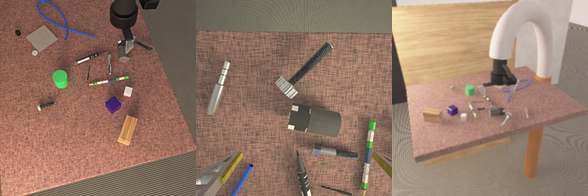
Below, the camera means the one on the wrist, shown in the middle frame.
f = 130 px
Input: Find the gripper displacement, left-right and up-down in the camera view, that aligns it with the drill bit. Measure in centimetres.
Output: right 5.3, down 11.5
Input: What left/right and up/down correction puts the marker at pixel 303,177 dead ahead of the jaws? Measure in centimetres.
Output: left 0.2, down 7.8
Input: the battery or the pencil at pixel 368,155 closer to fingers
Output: battery
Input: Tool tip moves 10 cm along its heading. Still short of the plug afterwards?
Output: no
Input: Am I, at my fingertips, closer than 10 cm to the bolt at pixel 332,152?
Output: yes
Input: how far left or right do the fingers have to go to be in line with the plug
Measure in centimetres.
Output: left 10.7
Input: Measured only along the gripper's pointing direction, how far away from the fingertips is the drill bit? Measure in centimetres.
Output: 7.3
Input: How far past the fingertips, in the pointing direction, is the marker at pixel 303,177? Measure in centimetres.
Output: 6.2
